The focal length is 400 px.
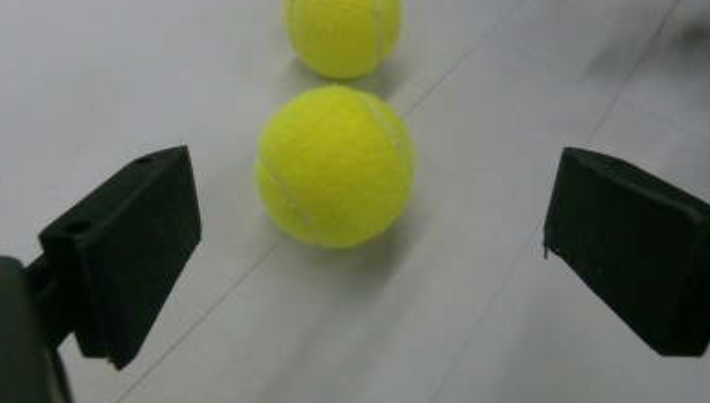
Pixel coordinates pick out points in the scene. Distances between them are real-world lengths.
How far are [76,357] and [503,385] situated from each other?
0.540 ft

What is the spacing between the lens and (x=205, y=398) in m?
0.145

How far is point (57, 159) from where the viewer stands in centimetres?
19.8

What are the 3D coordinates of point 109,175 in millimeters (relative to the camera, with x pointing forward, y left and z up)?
(195, 123, 13)

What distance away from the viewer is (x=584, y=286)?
18.1 centimetres

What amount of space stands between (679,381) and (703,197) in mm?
105

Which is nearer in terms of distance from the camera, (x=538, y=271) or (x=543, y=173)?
(x=538, y=271)

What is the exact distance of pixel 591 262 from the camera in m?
0.082

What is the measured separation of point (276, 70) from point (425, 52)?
9.9cm

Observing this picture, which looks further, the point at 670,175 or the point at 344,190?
the point at 670,175

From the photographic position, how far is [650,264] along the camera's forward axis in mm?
69

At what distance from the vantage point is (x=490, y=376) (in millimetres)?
157

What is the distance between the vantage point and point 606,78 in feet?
0.861

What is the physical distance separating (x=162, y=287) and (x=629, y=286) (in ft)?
0.291

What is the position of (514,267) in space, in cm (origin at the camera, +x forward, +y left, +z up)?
(18.4, -7.3, -3.0)

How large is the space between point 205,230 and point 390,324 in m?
0.094

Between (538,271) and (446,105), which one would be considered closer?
(538,271)

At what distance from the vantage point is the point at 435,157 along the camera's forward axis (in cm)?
21.6

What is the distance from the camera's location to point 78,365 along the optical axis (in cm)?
14.7

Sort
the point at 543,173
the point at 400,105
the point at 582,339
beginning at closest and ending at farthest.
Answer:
the point at 582,339 < the point at 543,173 < the point at 400,105

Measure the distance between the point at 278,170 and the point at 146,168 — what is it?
6.7cm

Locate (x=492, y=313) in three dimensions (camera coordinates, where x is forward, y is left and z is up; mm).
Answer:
(171, -58, -48)

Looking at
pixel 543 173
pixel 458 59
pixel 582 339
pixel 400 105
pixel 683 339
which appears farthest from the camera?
pixel 458 59
